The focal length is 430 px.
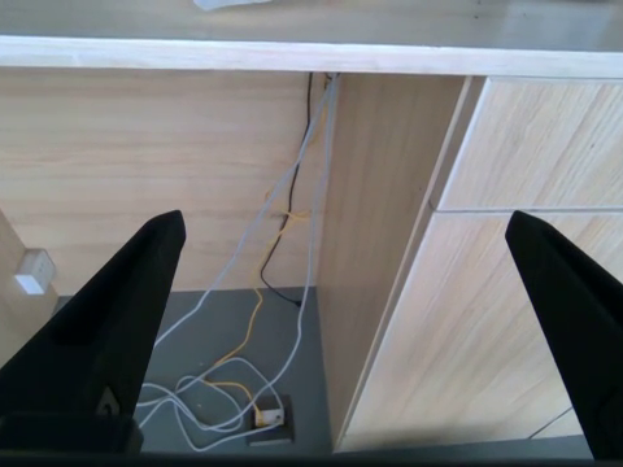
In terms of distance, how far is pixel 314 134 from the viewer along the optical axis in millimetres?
864

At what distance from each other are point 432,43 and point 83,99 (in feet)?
2.396

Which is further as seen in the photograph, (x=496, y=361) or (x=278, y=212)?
(x=278, y=212)

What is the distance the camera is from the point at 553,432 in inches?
33.74

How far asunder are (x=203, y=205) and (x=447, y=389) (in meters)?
0.655

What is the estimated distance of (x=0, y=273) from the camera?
96.0 centimetres

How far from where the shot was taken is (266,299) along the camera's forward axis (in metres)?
1.221

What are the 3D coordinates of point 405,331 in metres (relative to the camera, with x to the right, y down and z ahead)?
(0.113, 0.118, 0.508)

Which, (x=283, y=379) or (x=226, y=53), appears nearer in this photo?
(x=226, y=53)

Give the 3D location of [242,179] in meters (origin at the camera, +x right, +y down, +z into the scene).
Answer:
(-0.151, -0.115, 0.954)

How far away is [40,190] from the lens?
942 mm

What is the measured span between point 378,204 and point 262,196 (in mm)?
491

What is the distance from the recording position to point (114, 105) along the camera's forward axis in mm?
814

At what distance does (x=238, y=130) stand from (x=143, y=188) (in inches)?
10.47

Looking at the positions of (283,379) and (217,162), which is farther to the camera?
(283,379)

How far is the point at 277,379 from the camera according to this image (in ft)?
3.548

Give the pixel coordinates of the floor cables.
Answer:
[227,389]

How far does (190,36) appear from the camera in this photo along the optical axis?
26.7 cm
